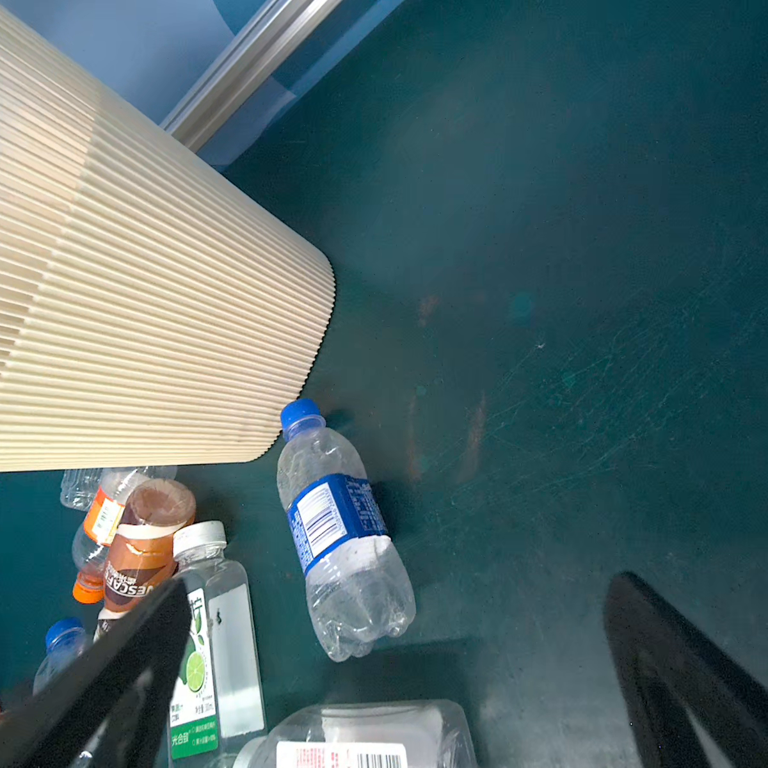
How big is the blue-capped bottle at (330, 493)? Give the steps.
Actual size: about 15.6 cm
Opposite edges: (303, 398), (373, 644)
Size in pixels = sqrt((373 - 303)^2 + (644 - 398)^2) = 256 px
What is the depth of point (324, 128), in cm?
43.1
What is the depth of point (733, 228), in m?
0.220
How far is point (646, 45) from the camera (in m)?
0.265
